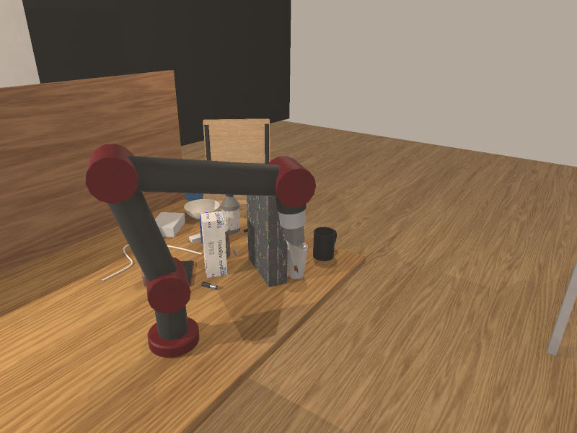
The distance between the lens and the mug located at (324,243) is 1.43 m.
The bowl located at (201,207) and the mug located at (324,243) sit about 0.64 m from each other.
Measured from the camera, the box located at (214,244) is 1.31 m away.
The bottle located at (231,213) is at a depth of 1.60 m.
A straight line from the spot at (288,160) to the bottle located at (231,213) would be 0.64 m long.
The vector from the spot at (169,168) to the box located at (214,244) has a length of 0.47 m.
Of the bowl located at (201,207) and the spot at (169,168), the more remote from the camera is the bowl located at (201,207).
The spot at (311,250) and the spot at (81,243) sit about 0.83 m from each other.
